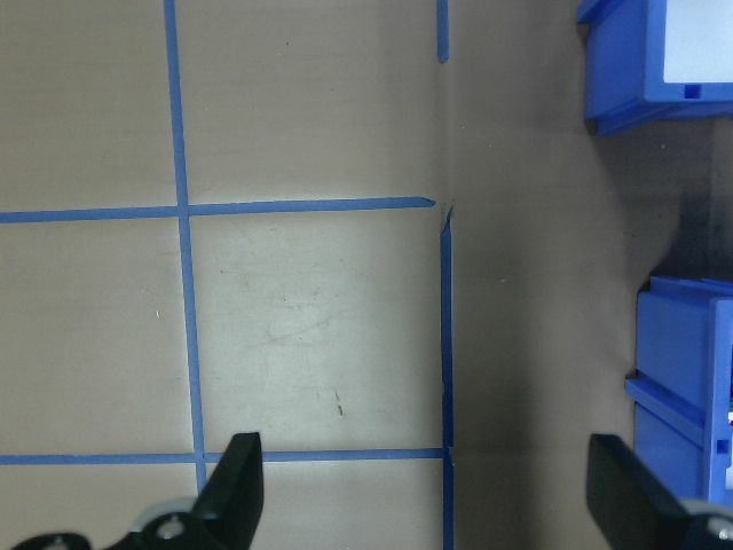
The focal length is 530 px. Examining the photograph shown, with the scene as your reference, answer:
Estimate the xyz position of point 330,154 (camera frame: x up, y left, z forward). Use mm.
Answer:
(110, 37, 479)

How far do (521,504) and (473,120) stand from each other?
0.36 m

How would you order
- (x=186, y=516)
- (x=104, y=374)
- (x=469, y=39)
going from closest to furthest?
(x=186, y=516) → (x=469, y=39) → (x=104, y=374)

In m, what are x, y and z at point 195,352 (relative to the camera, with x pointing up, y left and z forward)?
(-0.073, 0.168, 0.505)

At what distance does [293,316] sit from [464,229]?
17.8cm

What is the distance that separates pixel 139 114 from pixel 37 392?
0.29 meters

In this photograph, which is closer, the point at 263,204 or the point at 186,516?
the point at 186,516

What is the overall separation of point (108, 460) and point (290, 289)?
0.25 m

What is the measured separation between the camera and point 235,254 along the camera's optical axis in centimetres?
49.3

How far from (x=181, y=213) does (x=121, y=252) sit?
0.07 meters

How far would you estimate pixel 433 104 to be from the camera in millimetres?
471

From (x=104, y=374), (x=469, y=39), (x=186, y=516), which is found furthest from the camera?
(x=104, y=374)

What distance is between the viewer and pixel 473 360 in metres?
0.50

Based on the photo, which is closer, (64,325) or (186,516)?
(186,516)

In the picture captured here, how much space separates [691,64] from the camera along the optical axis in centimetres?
43.9

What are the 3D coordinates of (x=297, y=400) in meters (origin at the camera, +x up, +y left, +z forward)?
(-0.119, 0.071, 0.507)

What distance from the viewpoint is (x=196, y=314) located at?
0.50 meters

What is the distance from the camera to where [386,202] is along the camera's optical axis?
1.583 ft

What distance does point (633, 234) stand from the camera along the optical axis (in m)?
0.48

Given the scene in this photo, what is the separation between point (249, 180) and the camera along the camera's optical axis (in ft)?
1.59

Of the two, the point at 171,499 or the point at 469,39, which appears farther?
the point at 171,499

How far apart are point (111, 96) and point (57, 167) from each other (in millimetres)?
83

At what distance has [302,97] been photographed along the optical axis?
47.5cm
